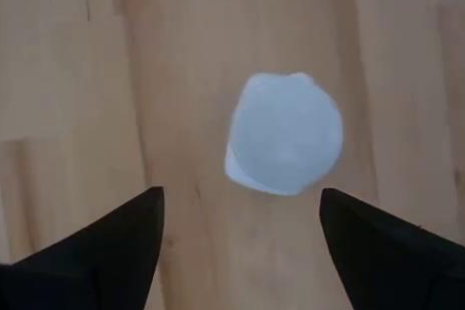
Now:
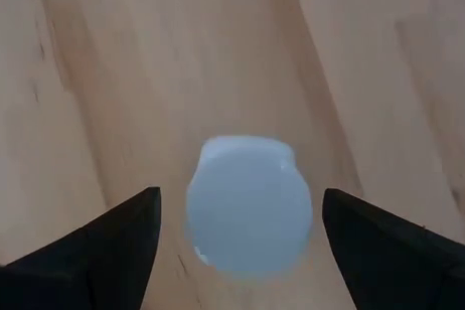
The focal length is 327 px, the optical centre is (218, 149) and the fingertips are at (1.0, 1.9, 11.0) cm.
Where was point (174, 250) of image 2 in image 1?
[193, 178]
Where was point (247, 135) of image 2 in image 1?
[281, 72]
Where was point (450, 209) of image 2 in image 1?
[449, 188]
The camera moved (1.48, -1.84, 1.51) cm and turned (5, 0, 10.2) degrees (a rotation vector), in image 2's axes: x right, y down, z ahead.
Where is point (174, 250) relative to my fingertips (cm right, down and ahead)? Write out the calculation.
Match in image 1: (193, 178)
Lens distortion: small
Without the rotation = (193, 178) rotated by (-5, 0, -10.2) degrees = (201, 211)
Shift in y = 211 − 250 = -39 px
Pixels from centre = 211 − 149 = 62 px
Depth = (focal length × move down − pixels from centre × move ahead) / shift = (327 × (-1.84) − 62 × 1.51) / (-39) = (-601.68 − 93.62) / (-39) = -695.3 / (-39) = 17.8 cm
Right of the camera = (x − centre x) × depth / focal length = (174 − 218) × 17.8 / 327 = -2.4 cm
Down from the camera = (y − centre y) × depth / focal length = (250 − 149) × 17.8 / 327 = 5.5 cm
Offset = (right, down, depth) − fingertips = (-2.4, 5.5, 17.8) − (1.0, 1.9, 11.0) = (-3.4, 3.6, 6.8) cm
Between the fingers? no
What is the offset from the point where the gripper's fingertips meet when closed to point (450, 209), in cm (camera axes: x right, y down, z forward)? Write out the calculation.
Match in image 1: (449, 188)
Lens distortion: small
Without the rotation = (449, 188) rotated by (-5, 0, -10.2) degrees = (457, 175)
Shift in y = 175 − 209 = -34 px
Pixels from centre = 175 − 149 = 26 px
Depth = (focal length × move down − pixels from centre × move ahead) / shift = (327 × (-1.84) − 26 × 1.51) / (-34) = (-601.68 − 39.26) / (-34) = -640.94 / (-34) = 18.9 cm
Right of the camera ≈ 13.6 cm
Down from the camera ≈ 3.6 cm
Offset = (right, down, depth) − fingertips = (13.6, 3.6, 18.9) − (1.0, 1.9, 11.0) = (12.6, 1.7, 7.9) cm
Between the fingers? no
